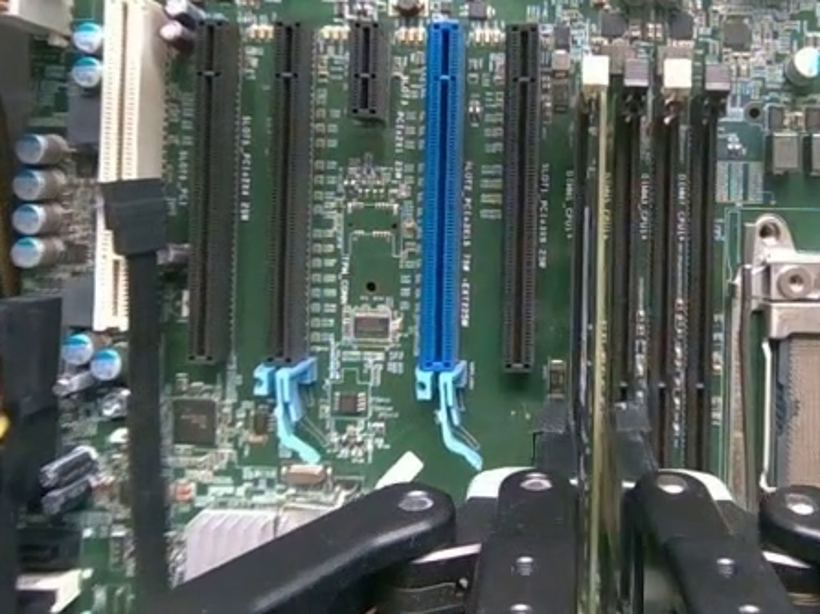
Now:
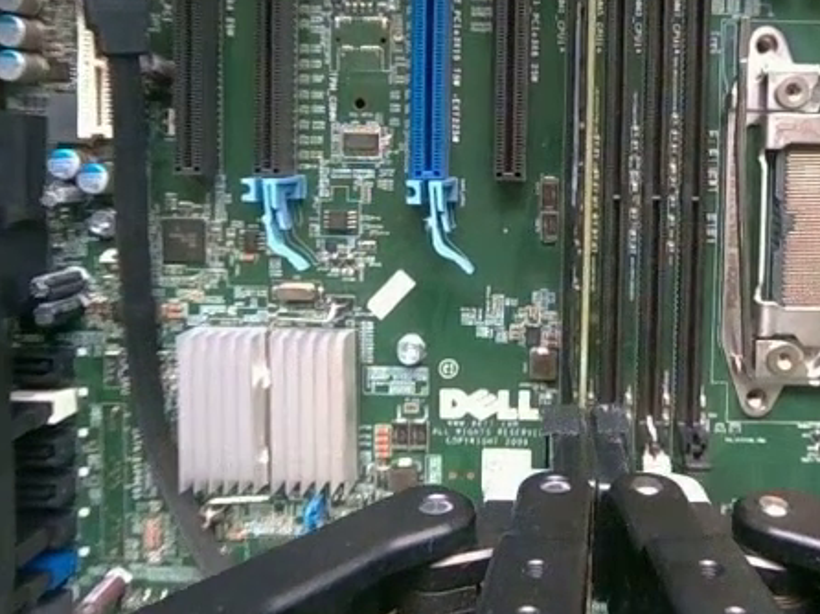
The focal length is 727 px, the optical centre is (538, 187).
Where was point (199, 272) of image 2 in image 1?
[208, 453]
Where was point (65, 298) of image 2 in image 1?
[73, 483]
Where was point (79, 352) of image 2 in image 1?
[85, 533]
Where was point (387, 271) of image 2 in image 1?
[395, 452]
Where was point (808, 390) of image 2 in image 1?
hidden
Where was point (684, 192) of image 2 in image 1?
[689, 377]
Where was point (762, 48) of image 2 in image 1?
[765, 235]
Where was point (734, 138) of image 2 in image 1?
[738, 325]
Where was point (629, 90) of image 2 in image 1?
[635, 277]
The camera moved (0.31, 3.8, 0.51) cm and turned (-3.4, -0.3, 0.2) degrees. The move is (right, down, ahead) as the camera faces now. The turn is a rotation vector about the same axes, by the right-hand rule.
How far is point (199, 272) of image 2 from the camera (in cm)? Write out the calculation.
In image 1: (208, 453)
Lens distortion: small
Corrected for the turn = (208, 453) rotated by (3.4, 0.3, -0.2) degrees = (220, 406)
Shift in y = 406 − 272 = 134 px
Pixels from centre = 406 − 187 = 219 px
Depth = (focal length × move down − pixels from centre × move ahead) ÷ shift = (727 × 3.8 − 219 × 0.51) ÷ 134 = (2762.6 − 111.69) ÷ 134 = 2650.91 ÷ 134 = 19.8 cm
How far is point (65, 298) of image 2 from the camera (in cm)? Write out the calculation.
In image 1: (73, 483)
Lens distortion: small
Corrected for the turn = (73, 483) rotated by (3.4, 0.3, -0.2) degrees = (89, 435)
Shift in y = 435 − 298 = 137 px
Pixels from centre = 435 − 187 = 248 px
Depth = (focal length × move down − pixels from centre × move ahead) ÷ shift = (727 × 3.8 − 248 × 0.51) ÷ 137 = (2762.6 − 126.48) ÷ 137 = 2636.12 ÷ 137 = 19.2 cm
